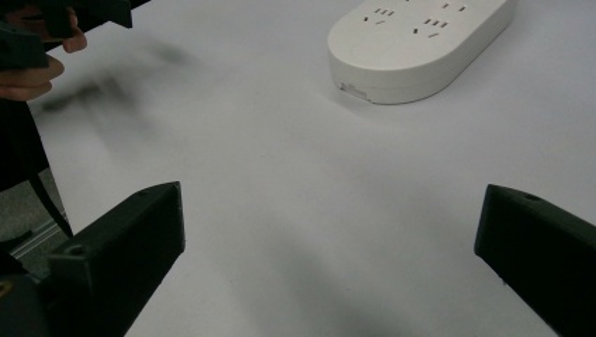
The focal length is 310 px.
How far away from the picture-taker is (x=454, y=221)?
0.514 feet

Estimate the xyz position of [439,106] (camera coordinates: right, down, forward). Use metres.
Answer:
(0.096, -0.042, 0.207)

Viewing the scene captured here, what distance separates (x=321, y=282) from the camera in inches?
6.05

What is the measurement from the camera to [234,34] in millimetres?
343

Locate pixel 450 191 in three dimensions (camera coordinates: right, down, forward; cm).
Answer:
(8.4, 1.3, 16.7)

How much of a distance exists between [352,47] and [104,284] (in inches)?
8.18

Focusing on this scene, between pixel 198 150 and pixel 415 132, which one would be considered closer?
pixel 415 132

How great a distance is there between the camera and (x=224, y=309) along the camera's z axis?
157 millimetres

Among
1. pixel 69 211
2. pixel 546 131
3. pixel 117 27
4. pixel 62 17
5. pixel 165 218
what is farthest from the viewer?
pixel 117 27

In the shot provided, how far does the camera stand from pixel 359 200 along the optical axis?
0.582ft

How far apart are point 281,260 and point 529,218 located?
12.1 centimetres

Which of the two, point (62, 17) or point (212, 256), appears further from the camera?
point (62, 17)

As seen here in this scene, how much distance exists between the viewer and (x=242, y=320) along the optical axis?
151 mm

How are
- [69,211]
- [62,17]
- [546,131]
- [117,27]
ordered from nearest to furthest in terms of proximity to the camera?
[546,131], [69,211], [62,17], [117,27]

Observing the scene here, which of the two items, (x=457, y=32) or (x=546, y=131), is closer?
(x=546, y=131)

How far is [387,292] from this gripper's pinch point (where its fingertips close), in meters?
0.07

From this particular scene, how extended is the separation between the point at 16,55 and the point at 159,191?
7.83 inches

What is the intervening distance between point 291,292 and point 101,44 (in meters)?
0.45

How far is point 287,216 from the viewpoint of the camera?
182mm

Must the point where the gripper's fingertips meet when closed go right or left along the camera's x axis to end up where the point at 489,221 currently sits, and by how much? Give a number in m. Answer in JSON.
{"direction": "right", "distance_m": 0.043}

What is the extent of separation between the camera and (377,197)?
0.576 ft

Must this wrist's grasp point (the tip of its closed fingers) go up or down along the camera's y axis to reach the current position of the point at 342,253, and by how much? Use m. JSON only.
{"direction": "down", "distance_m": 0.038}

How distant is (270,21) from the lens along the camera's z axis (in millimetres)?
341

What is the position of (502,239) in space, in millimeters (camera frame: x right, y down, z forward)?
(53, 18, 78)

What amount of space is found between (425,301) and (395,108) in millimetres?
128

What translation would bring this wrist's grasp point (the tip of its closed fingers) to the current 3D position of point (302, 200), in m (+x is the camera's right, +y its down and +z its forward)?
(-0.006, 0.013, 0.074)

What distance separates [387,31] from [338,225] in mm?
147
